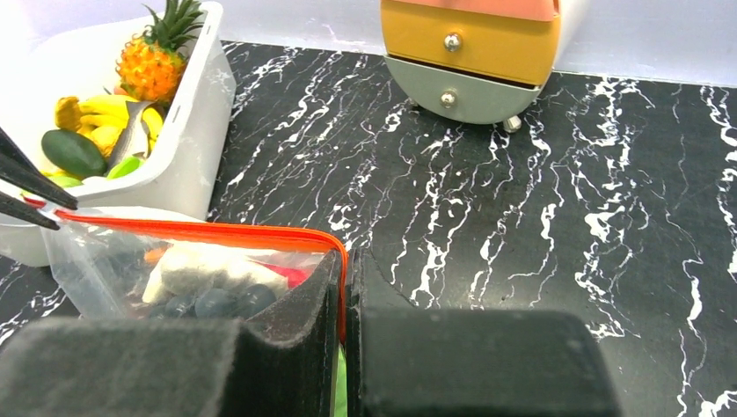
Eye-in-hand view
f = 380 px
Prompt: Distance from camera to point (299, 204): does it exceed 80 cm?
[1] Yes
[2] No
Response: 2

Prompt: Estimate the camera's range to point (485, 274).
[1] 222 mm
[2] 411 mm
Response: 2

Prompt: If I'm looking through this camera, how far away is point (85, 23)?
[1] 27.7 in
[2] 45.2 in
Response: 1

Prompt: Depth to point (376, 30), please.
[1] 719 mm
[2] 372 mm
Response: 1

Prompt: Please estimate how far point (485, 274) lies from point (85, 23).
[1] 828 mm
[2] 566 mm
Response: 1

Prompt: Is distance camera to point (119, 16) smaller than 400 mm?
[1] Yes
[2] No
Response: 2

